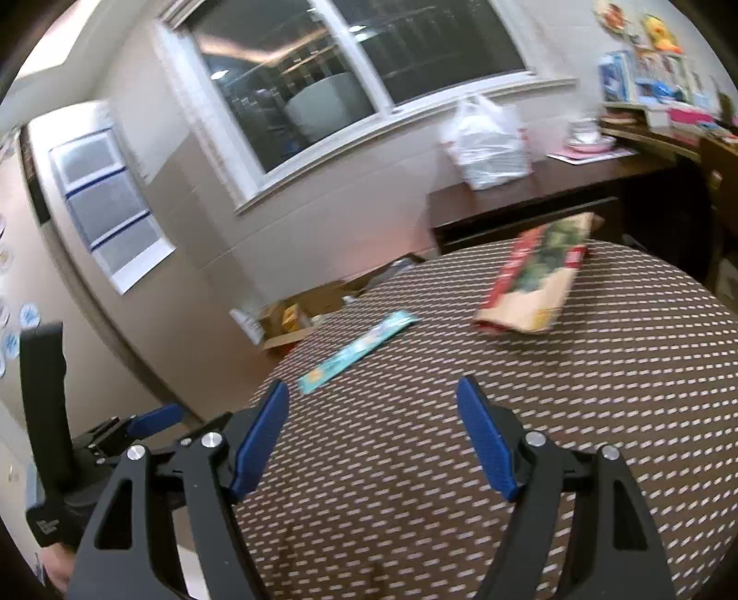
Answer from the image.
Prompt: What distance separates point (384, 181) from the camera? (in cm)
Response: 103.4 centimeters

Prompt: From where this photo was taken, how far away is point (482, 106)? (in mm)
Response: 667 millimeters

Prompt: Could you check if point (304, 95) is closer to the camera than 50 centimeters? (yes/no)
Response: no

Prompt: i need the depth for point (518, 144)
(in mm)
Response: 681 millimeters

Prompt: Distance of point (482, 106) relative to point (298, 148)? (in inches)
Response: 34.4 inches

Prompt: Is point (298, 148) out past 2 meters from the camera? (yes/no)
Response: no

